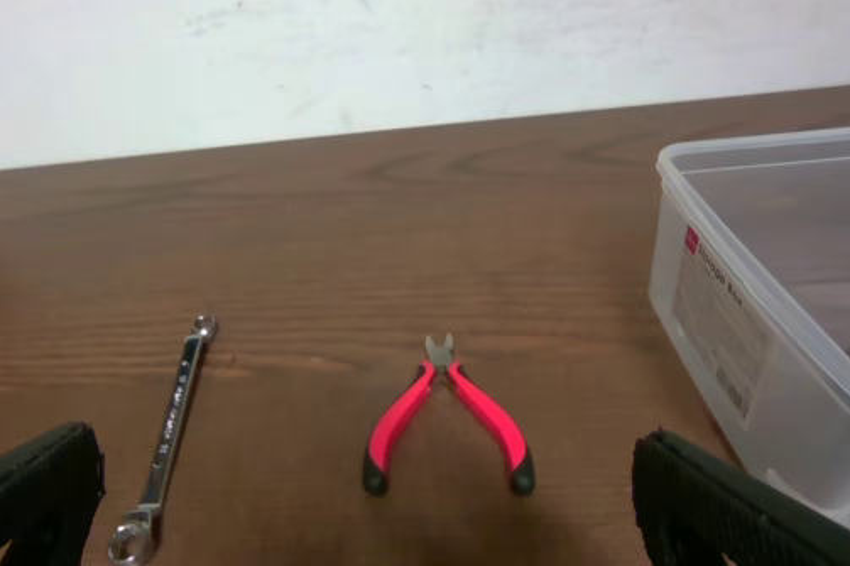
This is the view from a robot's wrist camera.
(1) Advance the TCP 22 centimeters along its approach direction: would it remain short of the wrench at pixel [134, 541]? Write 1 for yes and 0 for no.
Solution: 0
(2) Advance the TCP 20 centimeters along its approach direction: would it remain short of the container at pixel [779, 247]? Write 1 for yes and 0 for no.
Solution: 1
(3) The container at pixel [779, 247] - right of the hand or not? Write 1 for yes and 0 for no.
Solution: 1
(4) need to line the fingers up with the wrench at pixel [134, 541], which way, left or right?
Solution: left
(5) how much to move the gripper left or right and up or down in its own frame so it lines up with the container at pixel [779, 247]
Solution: right by 25.4 centimeters, then down by 6.7 centimeters
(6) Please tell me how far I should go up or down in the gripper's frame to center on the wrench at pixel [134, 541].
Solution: down by 15.3 centimeters
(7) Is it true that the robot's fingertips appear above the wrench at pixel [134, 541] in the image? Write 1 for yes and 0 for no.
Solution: 1
